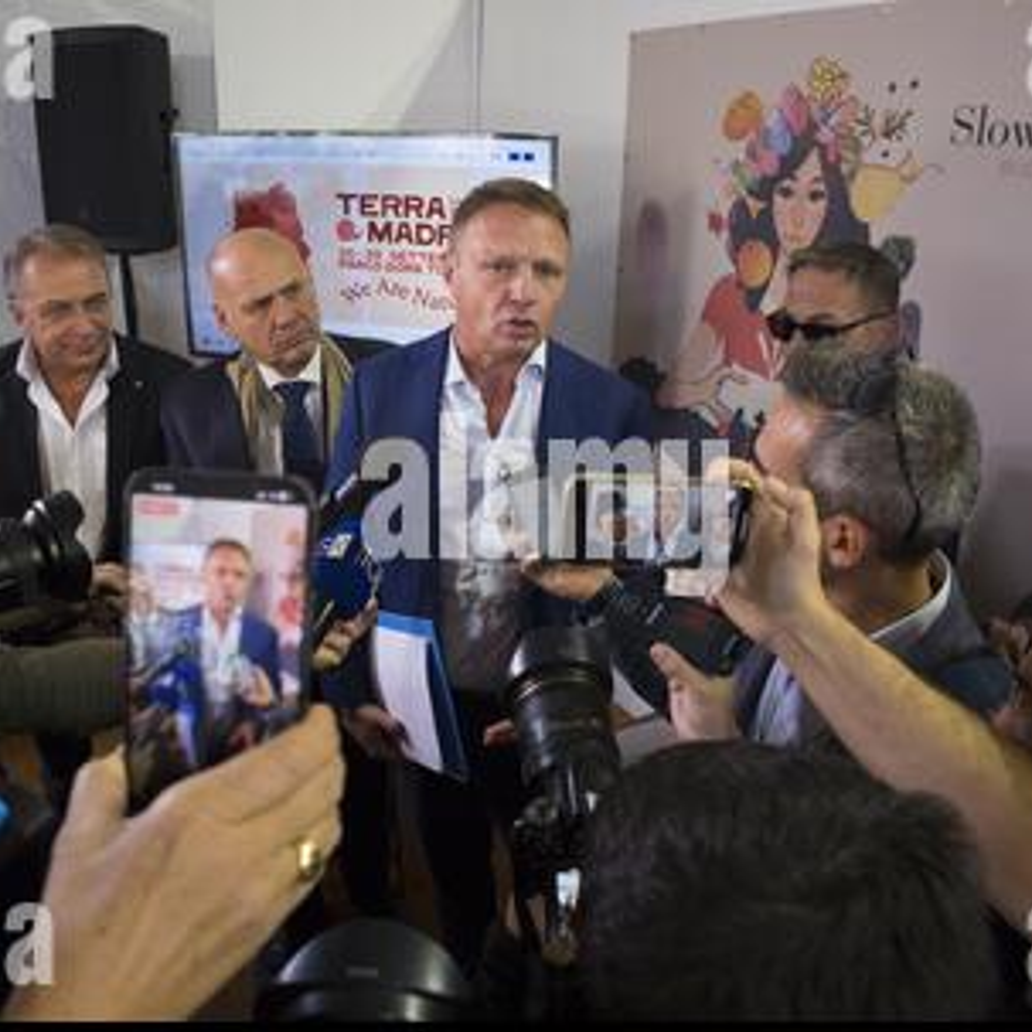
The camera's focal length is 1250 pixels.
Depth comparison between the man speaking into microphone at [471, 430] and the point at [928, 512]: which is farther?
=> Looking at the man speaking into microphone at [471, 430] and the point at [928, 512], the one further back is the man speaking into microphone at [471, 430].
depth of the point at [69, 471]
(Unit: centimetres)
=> In this image, the depth of the point at [69, 471] is roughly 209.0 cm.
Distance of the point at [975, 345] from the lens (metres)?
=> The distance from the camera to the point at [975, 345] is 1.679 m.
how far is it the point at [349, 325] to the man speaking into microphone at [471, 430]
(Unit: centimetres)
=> The real-world distance between the point at [349, 325] and the man speaking into microphone at [471, 430] is approximately 79.5 cm.
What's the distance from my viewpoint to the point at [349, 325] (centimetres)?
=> Seen from the camera, the point at [349, 325] lies at a depth of 241.7 cm.
